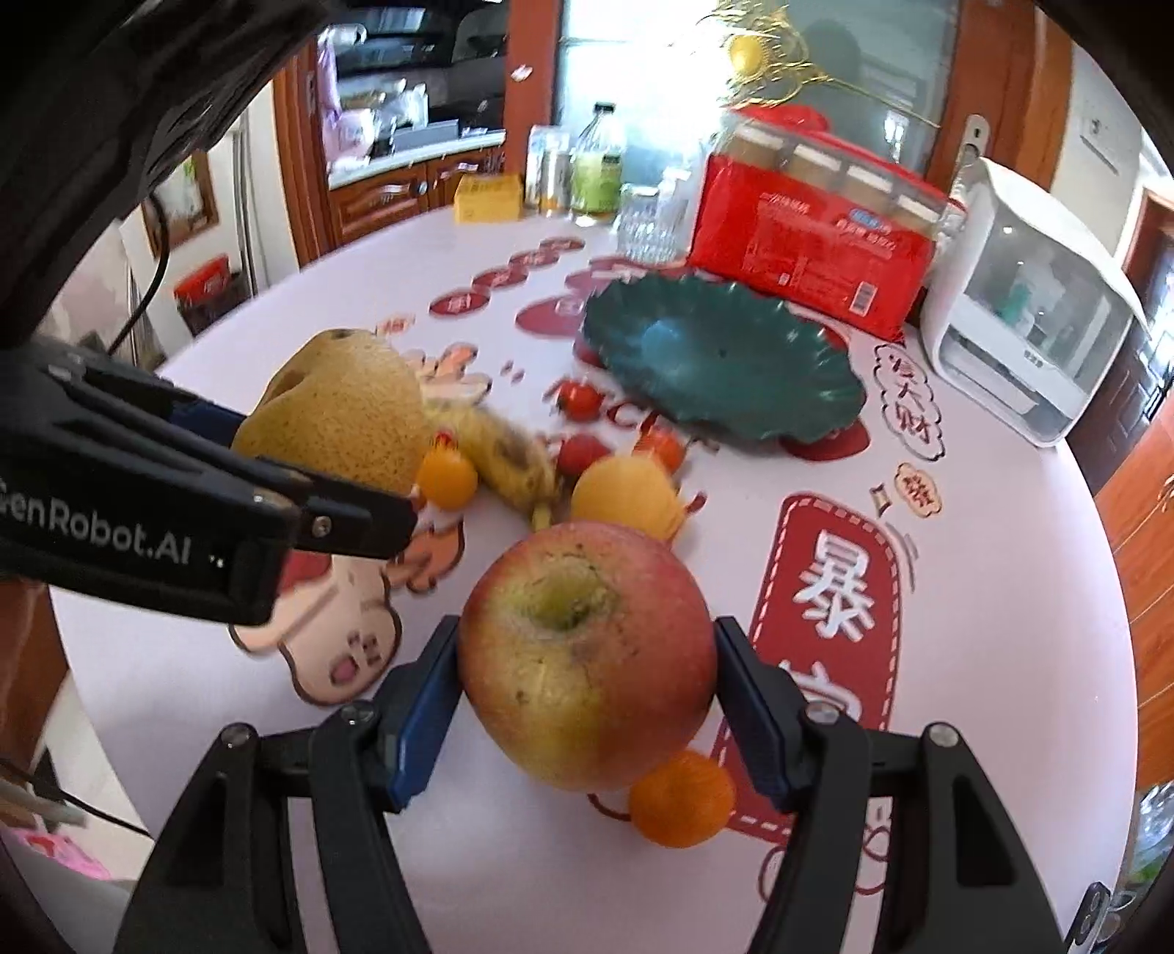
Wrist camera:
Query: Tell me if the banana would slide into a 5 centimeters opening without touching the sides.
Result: yes
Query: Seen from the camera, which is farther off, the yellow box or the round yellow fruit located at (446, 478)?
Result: the yellow box
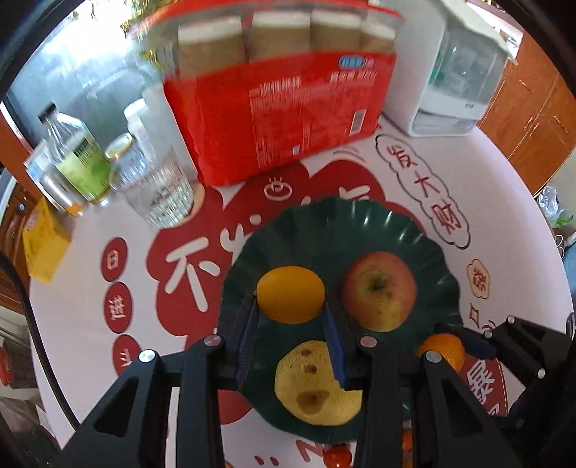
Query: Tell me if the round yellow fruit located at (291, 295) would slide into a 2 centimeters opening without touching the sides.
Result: no
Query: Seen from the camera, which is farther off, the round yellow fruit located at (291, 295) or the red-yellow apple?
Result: the red-yellow apple
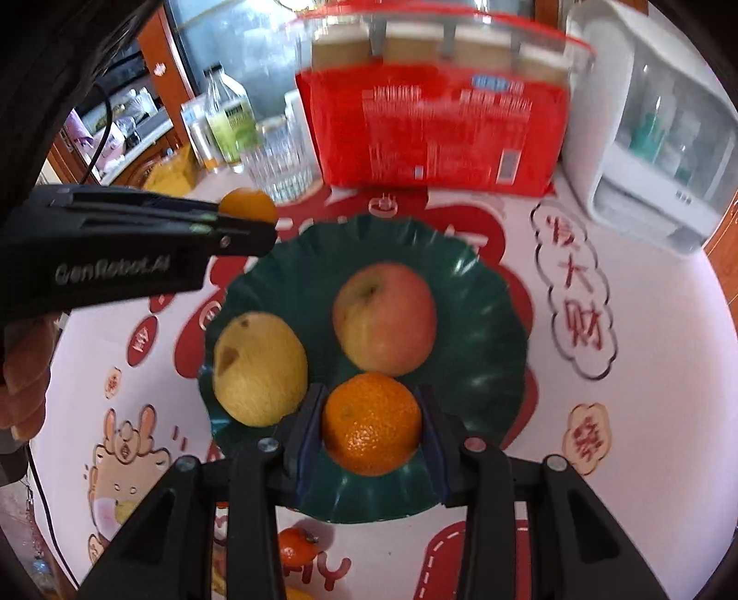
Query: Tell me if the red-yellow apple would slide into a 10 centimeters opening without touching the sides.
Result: yes
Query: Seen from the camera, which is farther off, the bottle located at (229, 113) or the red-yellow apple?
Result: the bottle
